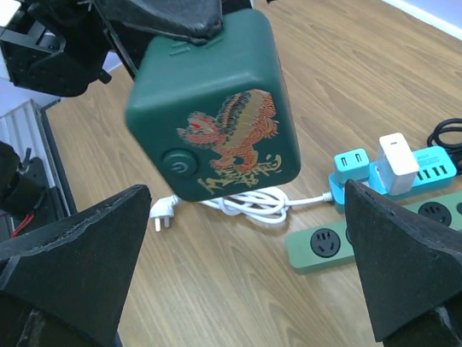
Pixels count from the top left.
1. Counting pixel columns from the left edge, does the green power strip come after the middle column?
yes
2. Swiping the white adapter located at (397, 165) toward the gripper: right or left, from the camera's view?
left
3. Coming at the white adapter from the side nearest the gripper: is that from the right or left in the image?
left
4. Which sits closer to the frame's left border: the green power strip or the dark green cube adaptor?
the dark green cube adaptor
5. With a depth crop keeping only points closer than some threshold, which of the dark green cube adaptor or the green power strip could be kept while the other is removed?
the dark green cube adaptor
